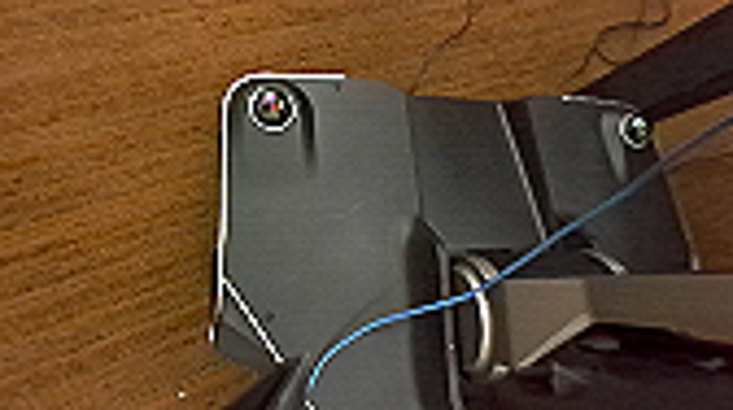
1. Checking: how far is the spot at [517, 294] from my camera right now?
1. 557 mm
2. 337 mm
2
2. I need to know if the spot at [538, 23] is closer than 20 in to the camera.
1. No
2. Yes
1
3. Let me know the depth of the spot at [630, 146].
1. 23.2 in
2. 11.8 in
1
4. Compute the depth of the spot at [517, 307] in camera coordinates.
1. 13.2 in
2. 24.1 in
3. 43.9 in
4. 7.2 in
1
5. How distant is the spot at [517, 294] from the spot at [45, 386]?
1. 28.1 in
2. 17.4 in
1
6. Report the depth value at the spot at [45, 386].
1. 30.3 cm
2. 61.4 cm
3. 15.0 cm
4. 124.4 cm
2
